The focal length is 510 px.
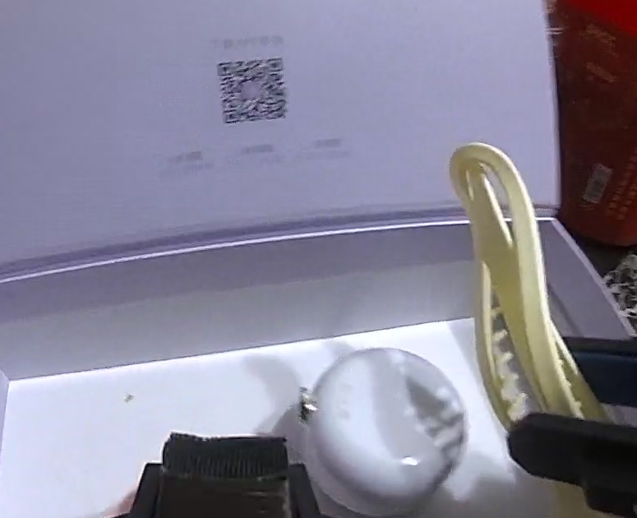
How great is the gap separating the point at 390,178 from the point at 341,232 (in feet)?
0.078

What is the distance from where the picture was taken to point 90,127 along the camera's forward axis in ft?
0.442

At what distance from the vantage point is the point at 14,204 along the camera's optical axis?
0.134 metres

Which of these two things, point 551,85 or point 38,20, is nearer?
point 38,20

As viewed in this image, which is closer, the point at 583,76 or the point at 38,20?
the point at 38,20

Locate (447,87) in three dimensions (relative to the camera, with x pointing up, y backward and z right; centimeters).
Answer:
(5.7, -15.7, 4.4)

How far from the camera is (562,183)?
0.250 metres

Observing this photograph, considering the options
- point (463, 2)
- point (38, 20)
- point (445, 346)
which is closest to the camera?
point (38, 20)

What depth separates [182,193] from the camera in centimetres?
14.7

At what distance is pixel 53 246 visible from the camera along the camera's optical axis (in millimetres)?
140

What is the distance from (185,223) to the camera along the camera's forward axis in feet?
0.488

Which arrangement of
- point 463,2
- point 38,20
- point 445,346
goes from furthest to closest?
point 445,346 > point 463,2 > point 38,20

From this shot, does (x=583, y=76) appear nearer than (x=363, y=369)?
No

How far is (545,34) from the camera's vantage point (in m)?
0.161

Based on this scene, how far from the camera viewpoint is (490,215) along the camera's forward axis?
0.128 metres

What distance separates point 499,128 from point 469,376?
0.309 ft

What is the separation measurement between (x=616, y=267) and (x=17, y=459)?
307 millimetres

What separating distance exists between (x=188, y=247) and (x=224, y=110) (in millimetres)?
43

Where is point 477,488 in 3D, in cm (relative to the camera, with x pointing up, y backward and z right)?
(-7.7, -15.8, 5.9)

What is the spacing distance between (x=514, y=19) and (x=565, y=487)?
0.150 m

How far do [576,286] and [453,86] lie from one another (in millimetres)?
81

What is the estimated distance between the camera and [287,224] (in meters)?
0.157

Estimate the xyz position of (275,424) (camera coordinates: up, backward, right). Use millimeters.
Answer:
(-58, -169, -14)
